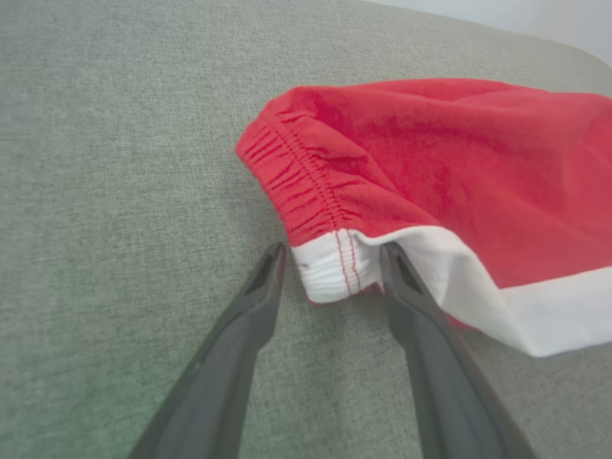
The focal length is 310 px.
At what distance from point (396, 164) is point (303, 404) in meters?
0.102

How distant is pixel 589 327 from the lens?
0.117m

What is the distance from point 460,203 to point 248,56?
0.151 m

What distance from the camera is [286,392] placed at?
108 mm

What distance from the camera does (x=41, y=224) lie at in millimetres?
115

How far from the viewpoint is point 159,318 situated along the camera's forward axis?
0.357 feet

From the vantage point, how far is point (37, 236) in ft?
0.370

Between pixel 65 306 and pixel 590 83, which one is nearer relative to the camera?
pixel 65 306

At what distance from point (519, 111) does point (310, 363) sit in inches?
5.62

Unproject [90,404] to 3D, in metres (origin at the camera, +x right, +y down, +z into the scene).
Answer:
(-0.066, 0.054, 0.094)

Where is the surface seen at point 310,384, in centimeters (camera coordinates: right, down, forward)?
(0.2, 5.7, 11.1)

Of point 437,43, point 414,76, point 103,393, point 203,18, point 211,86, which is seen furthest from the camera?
point 437,43

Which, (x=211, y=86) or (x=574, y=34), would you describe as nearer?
(x=211, y=86)

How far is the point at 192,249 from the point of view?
0.403 ft

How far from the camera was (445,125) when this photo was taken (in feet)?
0.428

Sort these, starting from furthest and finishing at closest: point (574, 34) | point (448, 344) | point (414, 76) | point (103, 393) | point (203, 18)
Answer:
1. point (574, 34)
2. point (414, 76)
3. point (203, 18)
4. point (103, 393)
5. point (448, 344)

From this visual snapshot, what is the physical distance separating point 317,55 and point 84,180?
16.1 cm

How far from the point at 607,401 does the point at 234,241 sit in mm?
213

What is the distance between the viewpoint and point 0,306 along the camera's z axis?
100 millimetres

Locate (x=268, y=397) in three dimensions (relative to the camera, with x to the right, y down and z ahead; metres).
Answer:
(-0.013, 0.059, 0.106)

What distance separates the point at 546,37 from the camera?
1.925ft

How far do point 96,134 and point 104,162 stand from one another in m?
0.016

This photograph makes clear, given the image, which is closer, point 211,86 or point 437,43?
point 211,86
